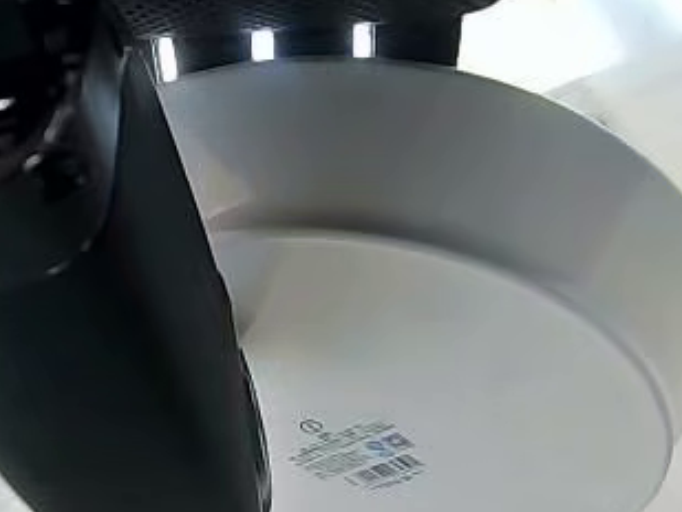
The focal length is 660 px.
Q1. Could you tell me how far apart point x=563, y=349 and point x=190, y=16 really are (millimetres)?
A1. around 98 millimetres

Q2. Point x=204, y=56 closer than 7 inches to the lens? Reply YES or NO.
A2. YES

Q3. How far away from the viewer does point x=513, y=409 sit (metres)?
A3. around 0.157 metres

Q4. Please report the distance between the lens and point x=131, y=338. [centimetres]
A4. around 6.6 centimetres

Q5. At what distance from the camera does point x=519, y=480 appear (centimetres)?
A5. around 17.5 centimetres

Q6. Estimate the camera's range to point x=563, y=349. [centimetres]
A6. around 14.3 centimetres

